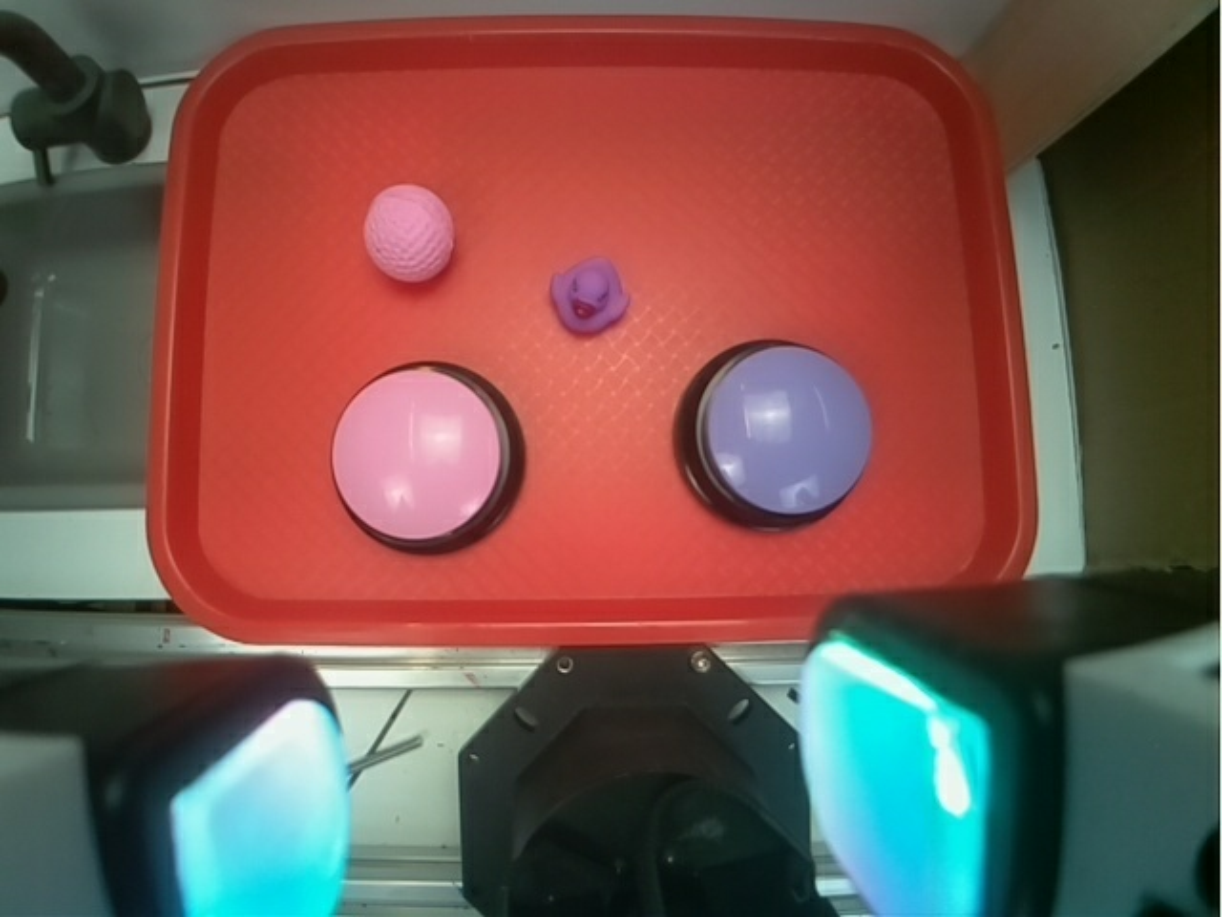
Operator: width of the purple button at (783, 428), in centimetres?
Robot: I'd say 7.3 cm.
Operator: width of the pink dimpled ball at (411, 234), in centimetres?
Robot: I'd say 3.8 cm.
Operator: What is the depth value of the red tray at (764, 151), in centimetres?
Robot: 30.4 cm, roughly.
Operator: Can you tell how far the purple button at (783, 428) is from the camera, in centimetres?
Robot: 25.8 cm.
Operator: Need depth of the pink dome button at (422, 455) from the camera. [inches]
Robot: 9.9 in, roughly.
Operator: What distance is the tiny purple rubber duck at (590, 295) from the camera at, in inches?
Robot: Around 10.6 in.
